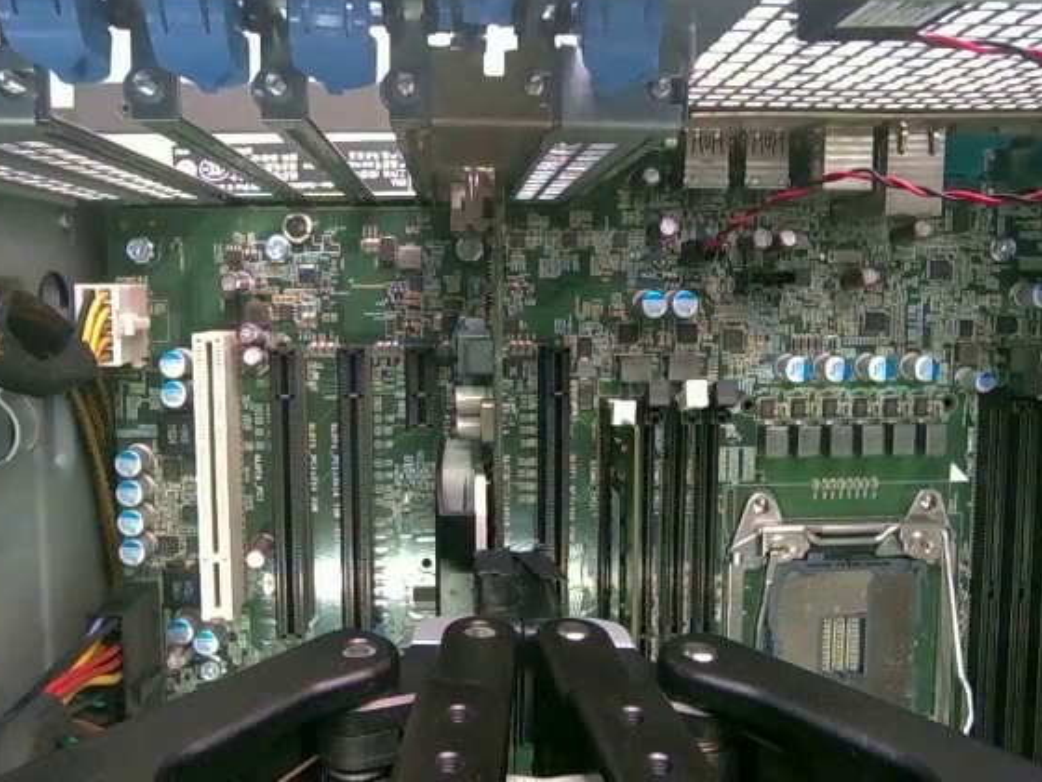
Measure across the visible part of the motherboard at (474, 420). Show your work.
True size ≈ 27.3 cm
Edge pixels: (117, 408), (976, 439)
Size in pixels = sqrt((976 - 117)^2 + (439 - 408)^2) = 860 px
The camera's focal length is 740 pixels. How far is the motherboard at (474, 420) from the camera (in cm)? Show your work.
Distance = focal length * true size / size in pixels = 740 * 27.3 / 860 = 23.5 cm
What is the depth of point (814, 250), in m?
0.230
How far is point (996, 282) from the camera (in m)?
0.233
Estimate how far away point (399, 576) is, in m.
0.231
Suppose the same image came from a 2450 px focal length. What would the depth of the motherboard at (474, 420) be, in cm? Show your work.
Distance = focal length * true size / size in pixels = 2450 * 27.3 / 860 = 77.8 cm
